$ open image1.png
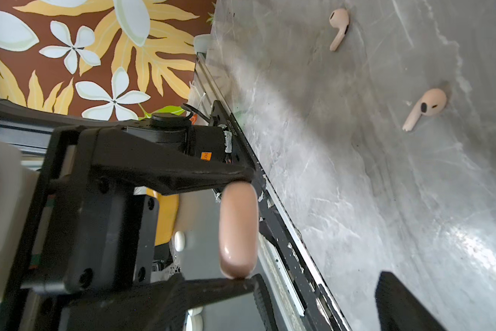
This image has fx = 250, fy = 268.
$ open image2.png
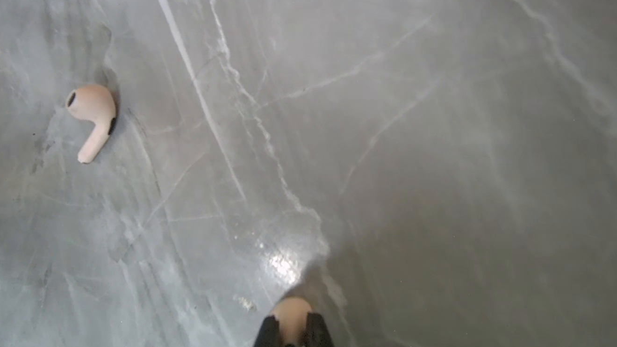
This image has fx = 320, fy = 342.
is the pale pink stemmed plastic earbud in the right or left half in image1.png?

right

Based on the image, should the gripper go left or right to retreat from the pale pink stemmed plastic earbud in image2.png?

right

